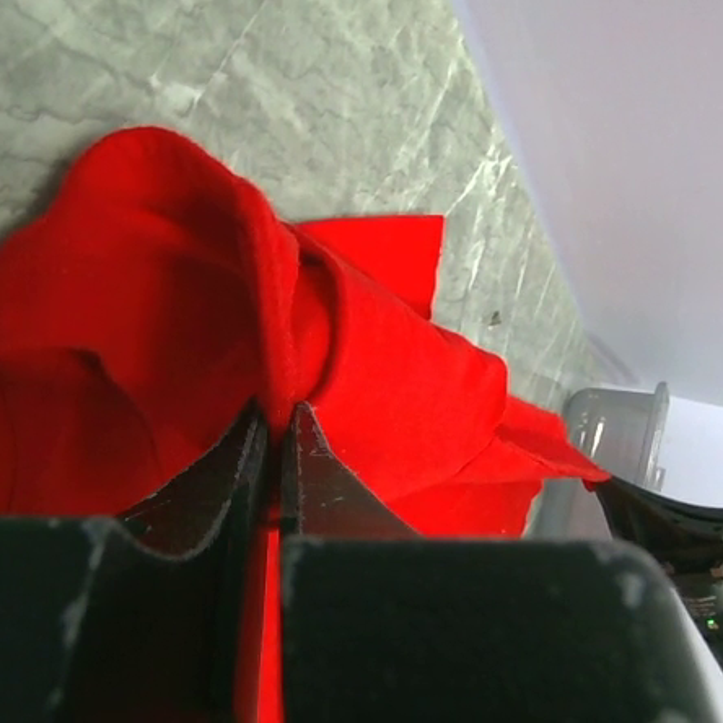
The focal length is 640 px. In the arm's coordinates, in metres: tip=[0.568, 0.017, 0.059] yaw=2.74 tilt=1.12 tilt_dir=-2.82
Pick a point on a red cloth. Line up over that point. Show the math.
Red cloth: pixel (158, 300)
Where the gripper would land: (218, 396)
Error right in the picture: about -0.010 m
Error up in the picture: about 0.025 m
Picture right, in the arm's axes = (cos(yaw), sin(yaw)) = (cos(2.74), sin(2.74)) = (-0.920, 0.391)
Picture up, in the arm's axes = (-sin(yaw), cos(yaw)) = (-0.391, -0.920)
Move = error right * picture right + error up * picture up = -0.010 * (-0.920, 0.391) + 0.025 * (-0.391, -0.920) = (-0.001, -0.027) m
Target = tip + move = (0.568, 0.017) + (-0.001, -0.027) = (0.567, -0.010) m
Length of the move = sqrt((-0.001)^2 + (-0.027)^2) = 0.027 m
Lined up already (within 0.02 m)? 0.027 >= 0.02, so no
